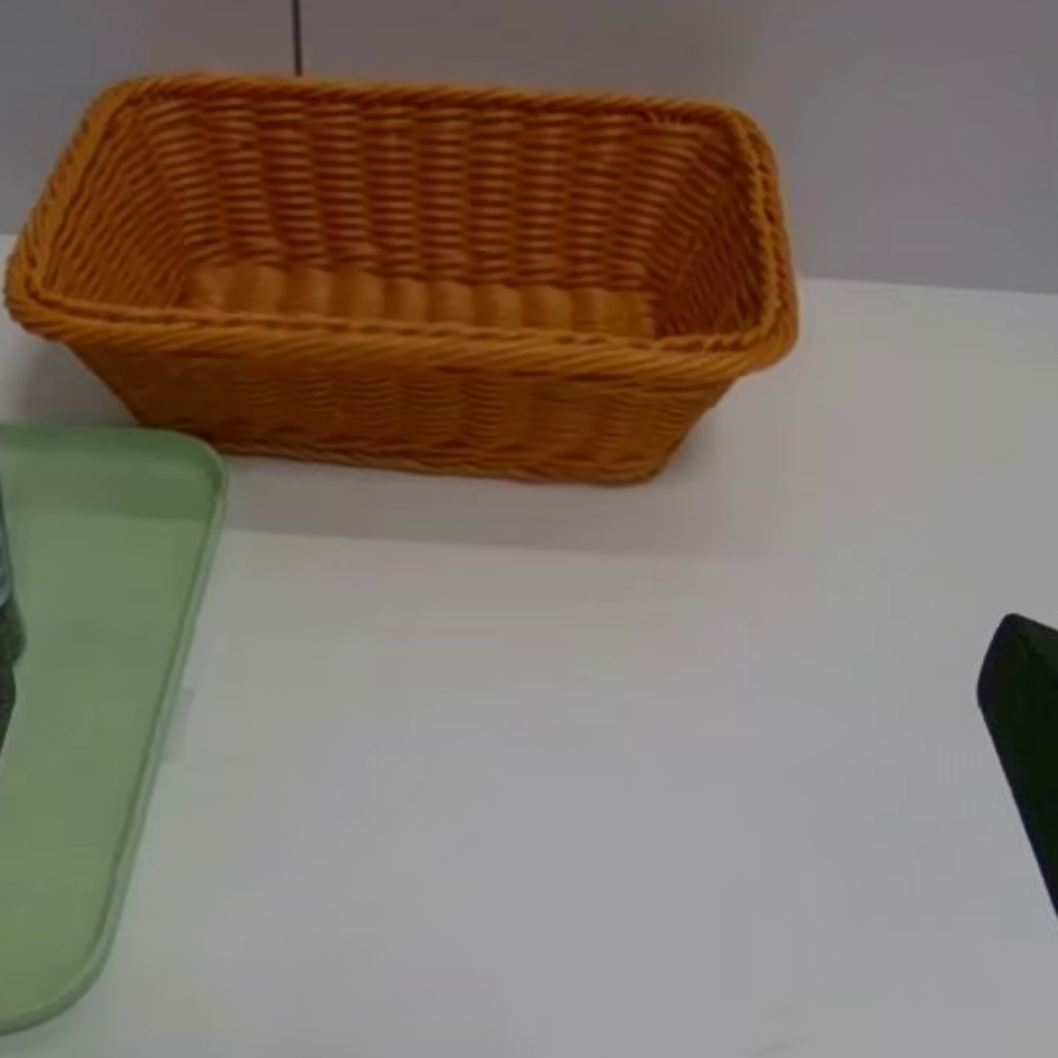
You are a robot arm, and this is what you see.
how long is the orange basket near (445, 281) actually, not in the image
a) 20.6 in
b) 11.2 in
b)
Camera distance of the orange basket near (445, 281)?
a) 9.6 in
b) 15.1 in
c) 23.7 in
c)
